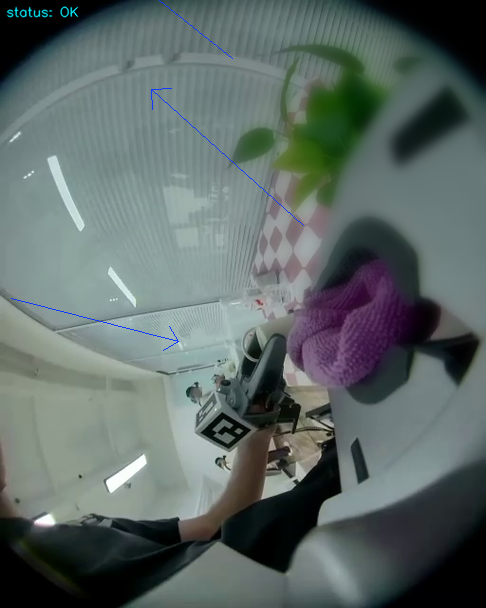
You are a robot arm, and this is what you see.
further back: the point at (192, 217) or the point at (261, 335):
point at (192, 217)
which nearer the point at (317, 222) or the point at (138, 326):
point at (317, 222)
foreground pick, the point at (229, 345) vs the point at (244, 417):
point at (244, 417)
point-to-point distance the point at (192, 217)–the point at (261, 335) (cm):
50.8
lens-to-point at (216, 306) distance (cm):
104.3
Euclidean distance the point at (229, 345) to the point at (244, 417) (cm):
192.3
